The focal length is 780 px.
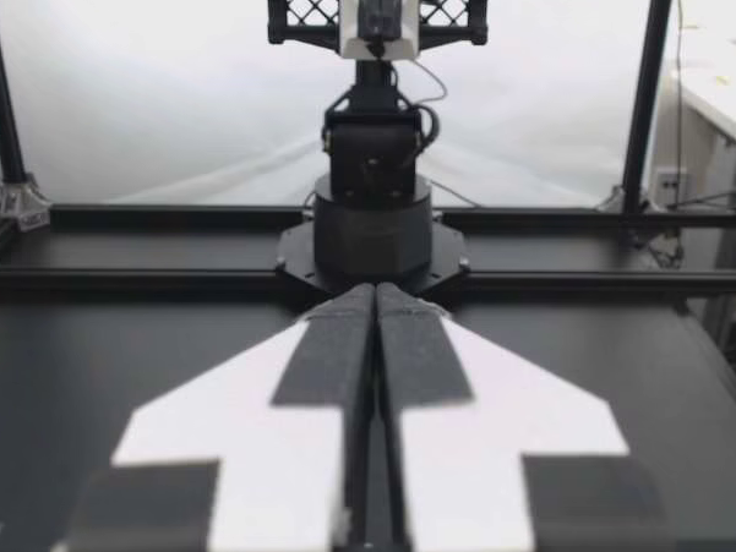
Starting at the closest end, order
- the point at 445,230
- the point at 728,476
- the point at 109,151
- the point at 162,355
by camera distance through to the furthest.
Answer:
1. the point at 728,476
2. the point at 162,355
3. the point at 445,230
4. the point at 109,151

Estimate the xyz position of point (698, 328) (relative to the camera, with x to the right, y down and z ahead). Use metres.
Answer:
(0.307, 0.049, 0.720)

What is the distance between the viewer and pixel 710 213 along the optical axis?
91.4cm

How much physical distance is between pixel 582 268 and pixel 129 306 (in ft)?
1.527

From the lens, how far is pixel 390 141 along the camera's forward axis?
0.697m

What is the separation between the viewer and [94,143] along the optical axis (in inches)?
39.48

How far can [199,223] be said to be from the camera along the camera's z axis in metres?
0.929

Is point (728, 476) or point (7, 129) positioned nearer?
point (728, 476)

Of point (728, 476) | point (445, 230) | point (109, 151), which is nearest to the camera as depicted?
point (728, 476)

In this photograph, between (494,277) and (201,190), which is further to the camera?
(201,190)

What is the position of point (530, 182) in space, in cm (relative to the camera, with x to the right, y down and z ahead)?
(21.7, -12.4, 103.5)

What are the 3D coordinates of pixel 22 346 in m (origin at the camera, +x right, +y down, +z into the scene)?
(-0.308, 0.064, 0.705)

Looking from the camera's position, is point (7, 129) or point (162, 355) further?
point (7, 129)

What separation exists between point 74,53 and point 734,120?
98.1cm

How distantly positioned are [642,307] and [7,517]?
569 mm

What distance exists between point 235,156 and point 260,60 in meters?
0.130

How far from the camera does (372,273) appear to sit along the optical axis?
76.4 cm

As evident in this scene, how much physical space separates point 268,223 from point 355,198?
198 mm

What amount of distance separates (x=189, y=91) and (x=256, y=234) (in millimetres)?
223

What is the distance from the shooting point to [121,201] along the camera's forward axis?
103.0 centimetres

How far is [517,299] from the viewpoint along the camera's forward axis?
2.536 ft

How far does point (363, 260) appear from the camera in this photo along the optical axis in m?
0.759

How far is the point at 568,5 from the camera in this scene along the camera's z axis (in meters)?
0.940
